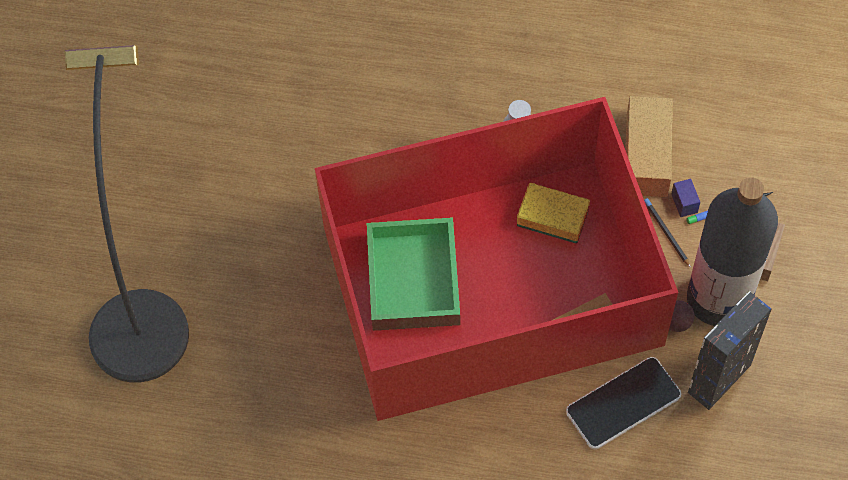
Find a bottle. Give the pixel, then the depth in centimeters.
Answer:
(731, 250), 218.8 centimeters

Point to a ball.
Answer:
[682, 317]

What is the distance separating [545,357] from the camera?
2.297 meters

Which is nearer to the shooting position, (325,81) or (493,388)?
(493,388)

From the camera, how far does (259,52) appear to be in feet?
8.538

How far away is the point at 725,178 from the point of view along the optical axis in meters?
2.489

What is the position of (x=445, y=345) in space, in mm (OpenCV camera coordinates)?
(29, 142, 2380)

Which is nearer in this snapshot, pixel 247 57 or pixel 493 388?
pixel 493 388

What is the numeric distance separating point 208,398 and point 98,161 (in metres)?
0.380

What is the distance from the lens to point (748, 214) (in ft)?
7.049

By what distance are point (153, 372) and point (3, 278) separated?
26.8 centimetres

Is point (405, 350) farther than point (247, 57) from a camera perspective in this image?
No

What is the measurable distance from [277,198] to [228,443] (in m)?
0.369

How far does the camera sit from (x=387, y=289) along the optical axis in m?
2.416

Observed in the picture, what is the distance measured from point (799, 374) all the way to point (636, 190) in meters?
0.337

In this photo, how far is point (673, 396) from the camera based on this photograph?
2.333 metres

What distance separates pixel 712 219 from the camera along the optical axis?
2.190 meters

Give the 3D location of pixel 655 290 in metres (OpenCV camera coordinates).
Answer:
(0.305, 0.066, 2.322)

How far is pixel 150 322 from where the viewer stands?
2.389 metres
